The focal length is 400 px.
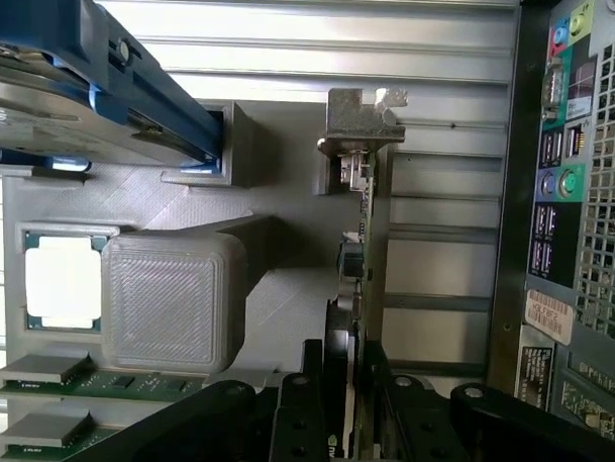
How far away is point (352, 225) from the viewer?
8.51 inches

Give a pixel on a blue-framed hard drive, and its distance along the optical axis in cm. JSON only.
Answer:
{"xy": [76, 84], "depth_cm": 8.3}

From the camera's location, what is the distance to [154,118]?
0.362 feet

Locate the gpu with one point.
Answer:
(351, 265)

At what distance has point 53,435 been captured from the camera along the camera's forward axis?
0.681 feet

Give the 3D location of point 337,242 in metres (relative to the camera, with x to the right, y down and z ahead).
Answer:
(0.017, 0.006, 0.217)

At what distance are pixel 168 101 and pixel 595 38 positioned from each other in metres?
0.17

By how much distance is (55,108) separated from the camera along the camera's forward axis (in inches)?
3.85

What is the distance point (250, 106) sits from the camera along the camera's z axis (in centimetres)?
21.6

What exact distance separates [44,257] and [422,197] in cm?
20.7

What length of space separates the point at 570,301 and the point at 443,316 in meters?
0.07

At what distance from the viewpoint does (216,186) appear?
0.21 metres

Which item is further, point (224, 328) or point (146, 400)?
point (146, 400)

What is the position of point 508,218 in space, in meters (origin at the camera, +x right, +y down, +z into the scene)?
(0.103, -0.006, 0.202)

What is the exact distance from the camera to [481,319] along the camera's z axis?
0.739ft

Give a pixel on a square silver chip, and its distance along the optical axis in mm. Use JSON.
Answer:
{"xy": [62, 281], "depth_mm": 209}

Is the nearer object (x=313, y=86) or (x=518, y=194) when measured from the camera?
(x=518, y=194)

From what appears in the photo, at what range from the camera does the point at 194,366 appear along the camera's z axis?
0.08 m

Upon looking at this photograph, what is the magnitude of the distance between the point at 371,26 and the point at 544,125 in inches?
4.10

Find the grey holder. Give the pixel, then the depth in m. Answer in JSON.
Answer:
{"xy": [280, 296], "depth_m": 0.221}

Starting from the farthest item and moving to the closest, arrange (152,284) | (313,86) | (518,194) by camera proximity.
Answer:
(313,86)
(518,194)
(152,284)
